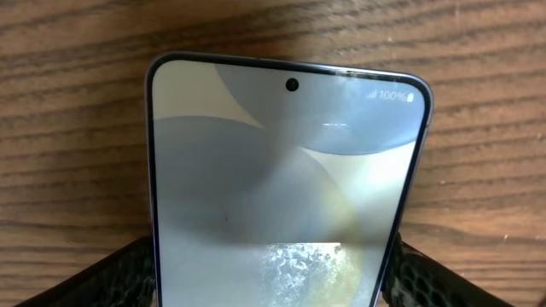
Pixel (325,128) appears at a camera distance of 3.0 in.
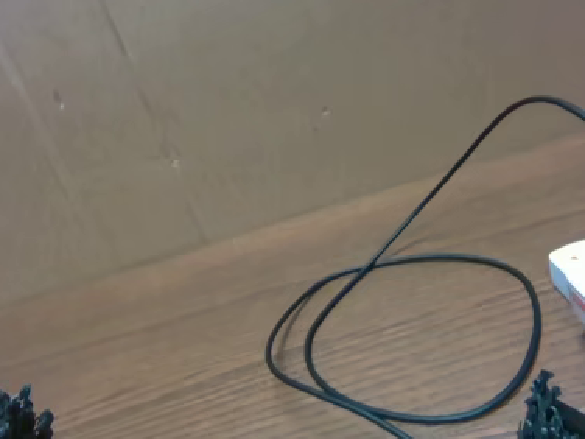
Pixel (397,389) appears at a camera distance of 13.0 in.
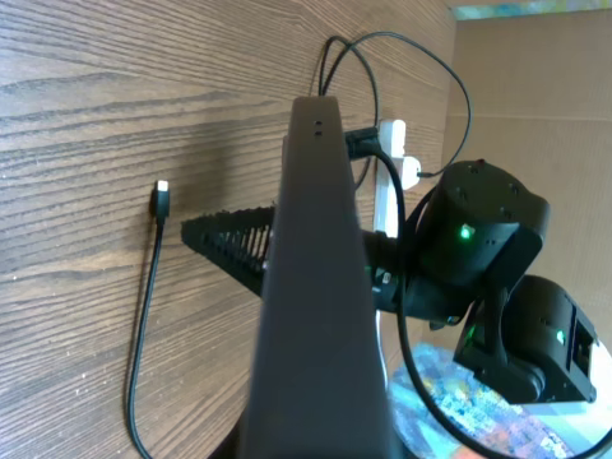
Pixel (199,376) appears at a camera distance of 15.4 in.
